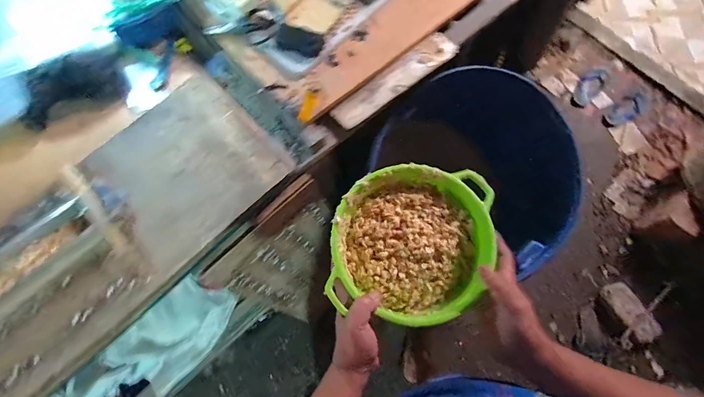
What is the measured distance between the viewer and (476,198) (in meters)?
0.474

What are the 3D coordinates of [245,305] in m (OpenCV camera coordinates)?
(-0.392, 0.394, 1.297)

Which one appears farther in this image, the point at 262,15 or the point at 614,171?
the point at 614,171

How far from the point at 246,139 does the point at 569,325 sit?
4.513ft

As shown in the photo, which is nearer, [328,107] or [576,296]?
[328,107]

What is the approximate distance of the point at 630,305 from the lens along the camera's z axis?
51.86 inches

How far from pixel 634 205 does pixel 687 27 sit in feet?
4.091

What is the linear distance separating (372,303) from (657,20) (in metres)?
2.421

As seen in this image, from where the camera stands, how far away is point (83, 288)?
0.625m

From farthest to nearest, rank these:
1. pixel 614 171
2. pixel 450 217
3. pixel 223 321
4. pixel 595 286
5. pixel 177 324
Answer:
1. pixel 614 171
2. pixel 595 286
3. pixel 223 321
4. pixel 177 324
5. pixel 450 217

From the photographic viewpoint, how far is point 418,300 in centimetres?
49.0

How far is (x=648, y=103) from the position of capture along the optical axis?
1665 mm

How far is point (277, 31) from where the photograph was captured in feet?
2.529

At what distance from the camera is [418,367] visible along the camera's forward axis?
122.9cm

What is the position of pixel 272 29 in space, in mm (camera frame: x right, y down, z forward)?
(-173, -368, 769)

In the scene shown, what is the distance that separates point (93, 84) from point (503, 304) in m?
0.894

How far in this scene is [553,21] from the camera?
5.452 ft

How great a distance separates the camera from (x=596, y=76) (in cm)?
170.6

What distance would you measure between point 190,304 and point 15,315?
1.784ft

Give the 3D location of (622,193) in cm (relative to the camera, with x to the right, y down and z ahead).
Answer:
(116.5, -2.3, 151.6)

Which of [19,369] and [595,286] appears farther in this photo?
[595,286]

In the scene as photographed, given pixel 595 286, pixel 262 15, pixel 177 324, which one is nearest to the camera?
pixel 262 15

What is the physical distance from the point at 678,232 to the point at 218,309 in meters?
1.730
